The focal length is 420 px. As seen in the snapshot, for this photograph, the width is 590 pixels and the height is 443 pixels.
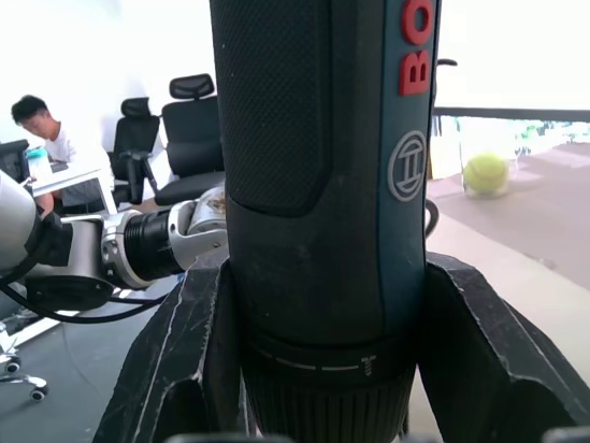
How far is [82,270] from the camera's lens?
1.087 feet

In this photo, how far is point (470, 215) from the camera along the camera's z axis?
22.91 inches

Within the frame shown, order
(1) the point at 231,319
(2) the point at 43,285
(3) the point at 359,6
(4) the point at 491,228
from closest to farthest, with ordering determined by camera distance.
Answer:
(3) the point at 359,6, (1) the point at 231,319, (2) the point at 43,285, (4) the point at 491,228

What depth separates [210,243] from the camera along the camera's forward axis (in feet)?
1.12

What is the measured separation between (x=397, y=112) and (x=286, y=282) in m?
0.03

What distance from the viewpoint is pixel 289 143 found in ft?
0.20

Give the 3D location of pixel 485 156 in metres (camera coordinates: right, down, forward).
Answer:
(0.286, -0.097, 0.627)

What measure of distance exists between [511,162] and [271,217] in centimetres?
64.4

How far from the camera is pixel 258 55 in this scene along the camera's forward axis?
6.0cm

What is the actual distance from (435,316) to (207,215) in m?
0.30

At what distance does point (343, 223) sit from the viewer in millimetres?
64

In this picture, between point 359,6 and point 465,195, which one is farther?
point 465,195

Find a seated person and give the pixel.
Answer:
(36, 128)

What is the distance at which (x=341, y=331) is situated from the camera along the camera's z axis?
0.07 m

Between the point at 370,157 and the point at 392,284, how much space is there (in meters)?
0.02

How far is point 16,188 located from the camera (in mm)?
304

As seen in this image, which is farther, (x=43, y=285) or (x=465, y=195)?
(x=465, y=195)

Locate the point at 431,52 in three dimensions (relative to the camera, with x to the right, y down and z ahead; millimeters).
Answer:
(20, -25, 62)
